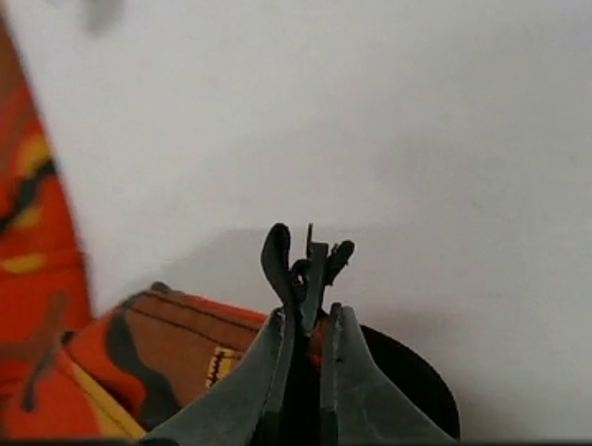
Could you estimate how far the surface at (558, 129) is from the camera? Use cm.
around 19.0 cm

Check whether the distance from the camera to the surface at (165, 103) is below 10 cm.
no

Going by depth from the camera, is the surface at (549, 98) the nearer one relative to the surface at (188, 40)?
yes

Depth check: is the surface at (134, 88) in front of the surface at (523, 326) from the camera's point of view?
no

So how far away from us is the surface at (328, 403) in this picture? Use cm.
around 8.9 cm

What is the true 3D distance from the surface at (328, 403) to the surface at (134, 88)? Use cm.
around 25.7 cm

